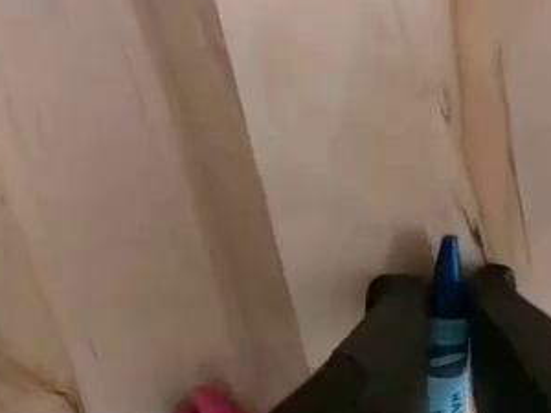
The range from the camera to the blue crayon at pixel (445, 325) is 3.8 inches.
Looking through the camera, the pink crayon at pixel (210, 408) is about 4.4 inches away.
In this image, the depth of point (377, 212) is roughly 3.9 inches.
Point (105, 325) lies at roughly 4.5 inches from the camera.
